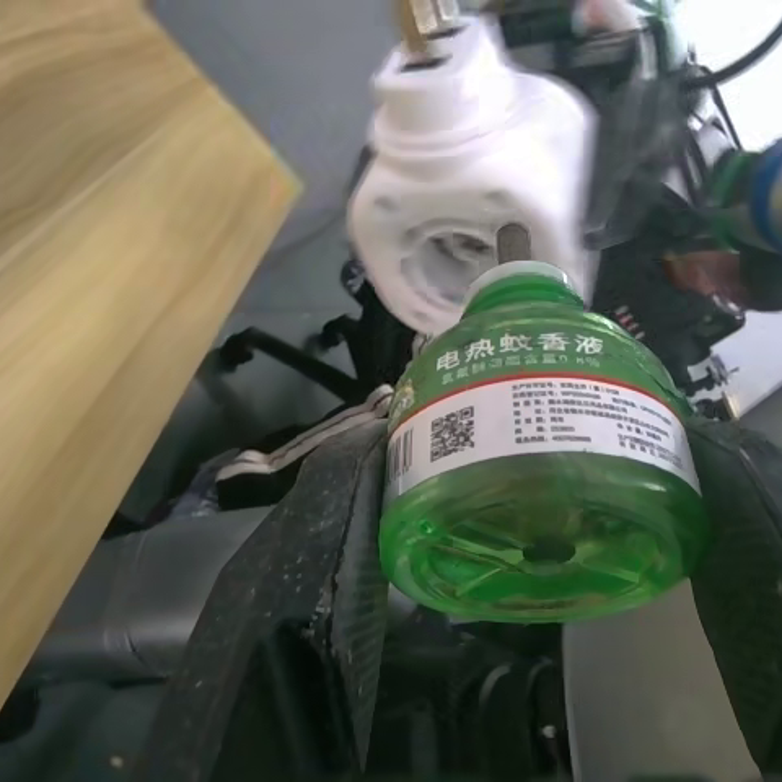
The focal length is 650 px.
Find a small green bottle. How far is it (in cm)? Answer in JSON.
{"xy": [541, 492], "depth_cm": 6.8}
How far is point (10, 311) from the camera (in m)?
0.290
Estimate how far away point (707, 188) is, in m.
0.326
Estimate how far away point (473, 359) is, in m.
0.079
